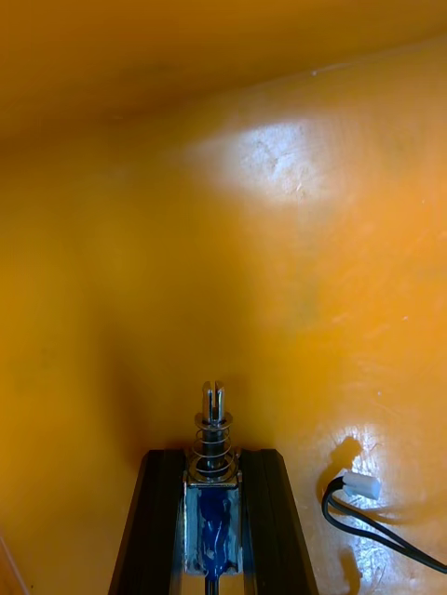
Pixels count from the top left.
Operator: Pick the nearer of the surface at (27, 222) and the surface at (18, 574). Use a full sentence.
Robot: For the surface at (27, 222) versus the surface at (18, 574), closer to the camera is the surface at (27, 222).
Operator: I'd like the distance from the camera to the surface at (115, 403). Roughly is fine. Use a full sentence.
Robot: The picture puts the surface at (115, 403) at a depth of 10 cm.
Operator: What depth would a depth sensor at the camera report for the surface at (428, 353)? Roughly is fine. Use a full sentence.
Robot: Relative to the camera, the surface at (428, 353) sits at a depth of 10 cm.
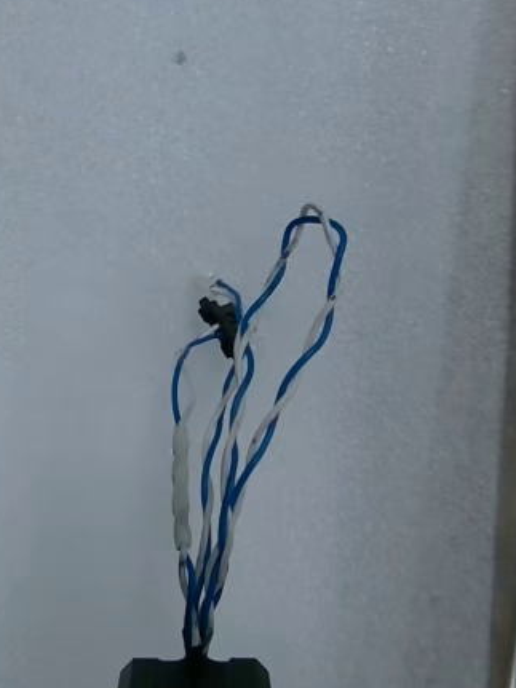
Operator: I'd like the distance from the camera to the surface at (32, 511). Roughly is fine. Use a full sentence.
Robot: The picture puts the surface at (32, 511) at a depth of 15 cm.
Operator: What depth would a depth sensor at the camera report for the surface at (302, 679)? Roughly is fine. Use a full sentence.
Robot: Relative to the camera, the surface at (302, 679) sits at a depth of 16 cm.
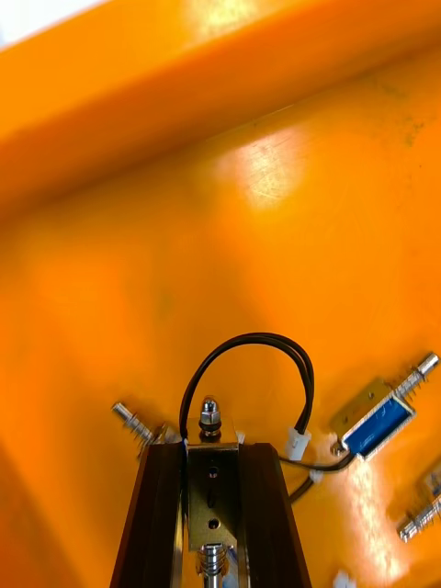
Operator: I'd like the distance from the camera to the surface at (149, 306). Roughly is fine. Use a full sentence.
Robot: The picture puts the surface at (149, 306) at a depth of 15 cm.
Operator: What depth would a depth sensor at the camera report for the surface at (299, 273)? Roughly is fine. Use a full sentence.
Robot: Relative to the camera, the surface at (299, 273) sits at a depth of 14 cm.
